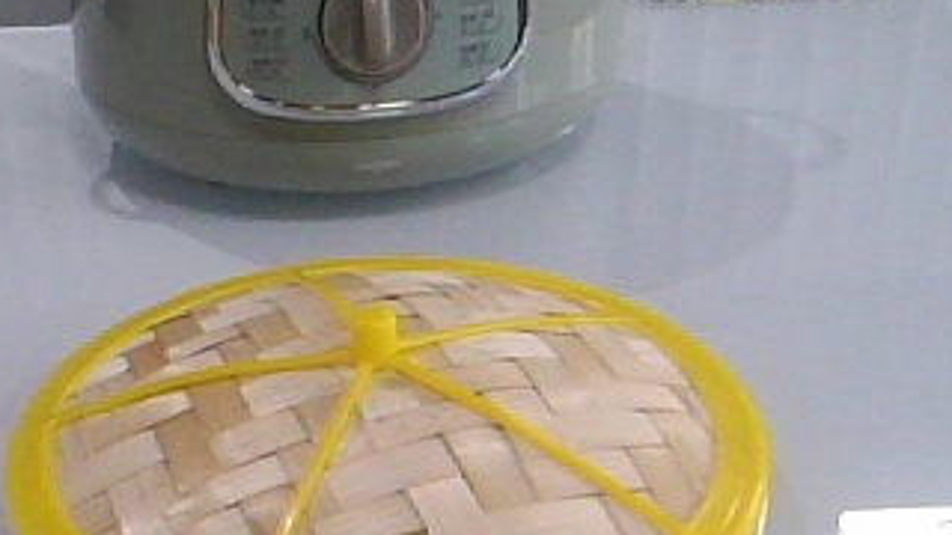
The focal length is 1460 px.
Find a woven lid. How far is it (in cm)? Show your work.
Pixel: (391, 462)
Edges: (11, 506), (765, 468)
Size in pixels = sqrt((765 - 11)**2 + (506 - 468)**2) = 755 px
True size ~ 20.7 cm
Depth = focal length * true size / size in pixels = 1460 * 20.7 / 755 = 40.0 cm
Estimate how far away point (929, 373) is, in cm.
47.6
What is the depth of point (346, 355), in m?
0.419
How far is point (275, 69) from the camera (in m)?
0.555
